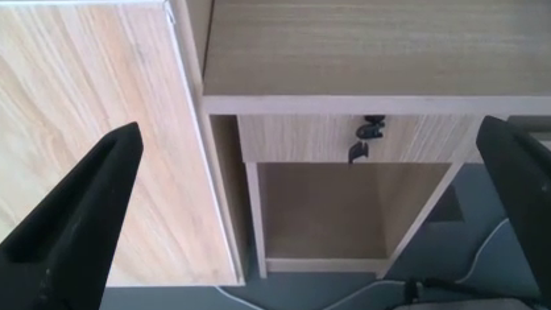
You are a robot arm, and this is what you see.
Input: Is the point at column 298, row 277 more distant from the camera than 590 millimeters?
Output: Yep
Input: How far away from the viewer does the dark handle at column 364, row 139 sit? I need it in mm.
Output: 457 millimeters
Input: Give the depth of the point at column 542, row 27 relative to the camera. I need it in mm.
Output: 471 millimeters
Input: I need to know if the point at column 79, row 292 is closer than 200 millimeters to the camera.
Output: Yep
Input: How far from the camera would you say the point at column 181, row 263 is? I need it in mm.
Output: 850 millimeters
Input: Please report the distance between the lens and the point at column 359, row 260. I need it in mm.
Output: 936 millimeters
Input: Report the depth value at the point at column 347, row 8. I need it in mm.
Output: 481 millimeters
Input: How far away from the viewer does the point at column 386, row 143 sit? I need it in mm.
Output: 508 millimeters
